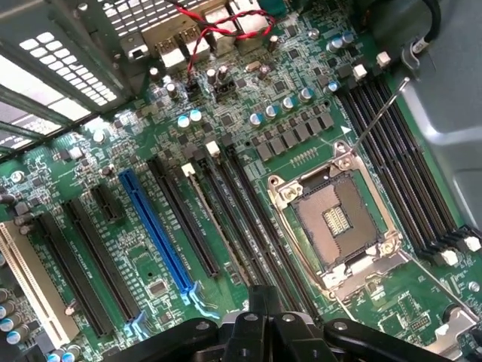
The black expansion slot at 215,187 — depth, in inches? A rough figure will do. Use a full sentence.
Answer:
Relative to the camera, the black expansion slot at 215,187 sits at a depth of 8 inches.
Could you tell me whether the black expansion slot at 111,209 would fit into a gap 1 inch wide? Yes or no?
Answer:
yes
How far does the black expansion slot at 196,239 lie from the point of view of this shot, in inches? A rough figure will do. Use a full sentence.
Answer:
Relative to the camera, the black expansion slot at 196,239 sits at a depth of 8 inches.
